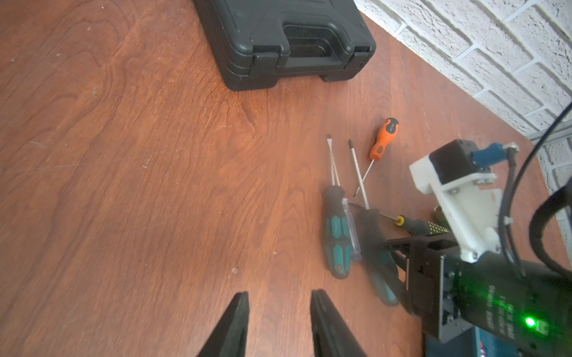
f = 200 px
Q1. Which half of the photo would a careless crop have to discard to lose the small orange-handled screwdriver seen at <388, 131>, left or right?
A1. right

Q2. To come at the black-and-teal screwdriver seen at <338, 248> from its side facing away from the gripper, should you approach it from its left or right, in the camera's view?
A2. right

